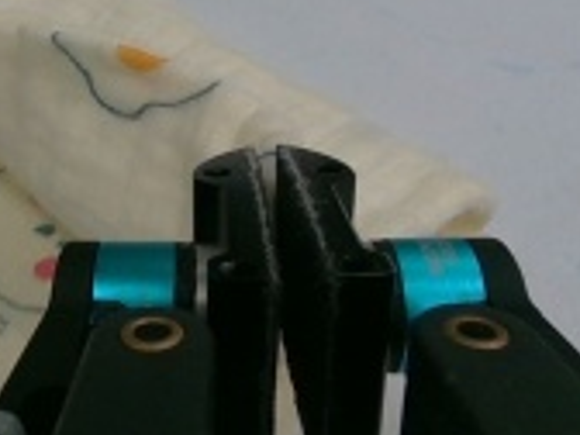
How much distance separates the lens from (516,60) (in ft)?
0.797

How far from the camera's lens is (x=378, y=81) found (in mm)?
233

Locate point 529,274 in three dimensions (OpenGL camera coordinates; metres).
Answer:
(0.057, -0.013, -0.191)

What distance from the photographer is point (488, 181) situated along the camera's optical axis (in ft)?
0.688

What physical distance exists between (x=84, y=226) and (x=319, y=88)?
86mm

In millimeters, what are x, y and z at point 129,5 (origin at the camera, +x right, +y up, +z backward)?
(-54, 71, -242)

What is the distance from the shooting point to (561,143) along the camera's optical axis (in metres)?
0.221

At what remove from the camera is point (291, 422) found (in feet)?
0.529

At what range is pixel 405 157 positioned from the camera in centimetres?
19.8

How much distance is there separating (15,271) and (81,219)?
0.067 feet

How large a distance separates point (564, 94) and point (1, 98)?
16.2 centimetres

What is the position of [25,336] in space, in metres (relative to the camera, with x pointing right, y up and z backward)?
(-0.061, -0.028, -0.168)

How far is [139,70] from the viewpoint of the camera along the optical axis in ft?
0.576

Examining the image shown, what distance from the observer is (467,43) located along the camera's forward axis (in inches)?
9.74

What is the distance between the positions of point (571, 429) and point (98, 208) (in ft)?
0.463

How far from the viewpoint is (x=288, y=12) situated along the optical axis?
0.825 feet
